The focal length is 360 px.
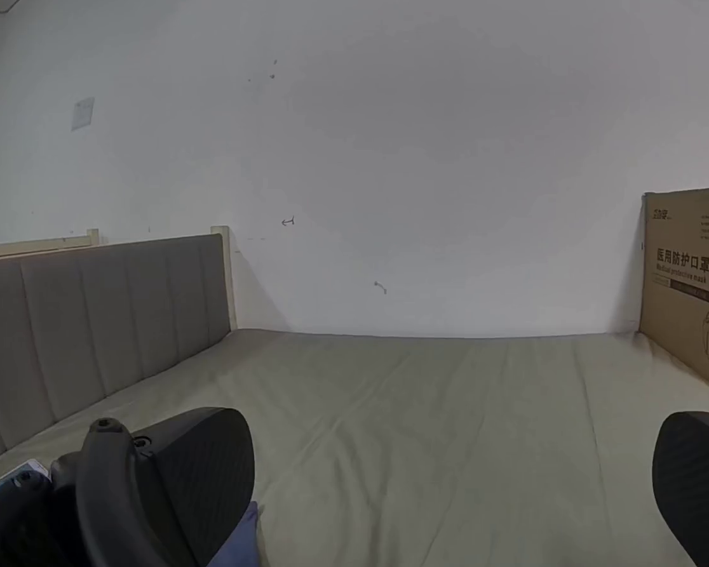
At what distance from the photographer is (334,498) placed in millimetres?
489

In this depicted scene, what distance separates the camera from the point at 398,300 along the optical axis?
1219 mm

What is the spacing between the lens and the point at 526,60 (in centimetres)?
94.7

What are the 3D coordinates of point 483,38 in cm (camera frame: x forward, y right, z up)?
(97.5, 39.4, 83.6)

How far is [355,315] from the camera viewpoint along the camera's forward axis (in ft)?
4.17

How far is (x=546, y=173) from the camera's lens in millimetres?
1005

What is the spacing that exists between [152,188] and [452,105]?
130.3cm

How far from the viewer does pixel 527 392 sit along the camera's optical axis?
73.8 centimetres

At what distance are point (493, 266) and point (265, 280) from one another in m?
0.82

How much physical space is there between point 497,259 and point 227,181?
1.04 m

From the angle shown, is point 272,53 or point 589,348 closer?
point 589,348

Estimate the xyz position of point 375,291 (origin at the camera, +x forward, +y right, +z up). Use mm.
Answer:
(1235, 71, -28)

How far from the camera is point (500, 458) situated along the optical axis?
0.53 m

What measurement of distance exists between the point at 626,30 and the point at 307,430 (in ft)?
5.18

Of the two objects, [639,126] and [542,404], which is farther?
[639,126]

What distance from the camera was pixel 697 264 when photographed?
2.091 ft

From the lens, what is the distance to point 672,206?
745 mm

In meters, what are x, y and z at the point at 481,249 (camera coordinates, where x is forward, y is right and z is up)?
(1.112, 0.408, 0.109)

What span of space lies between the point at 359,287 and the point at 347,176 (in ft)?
1.25

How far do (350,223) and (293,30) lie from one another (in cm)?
78.9
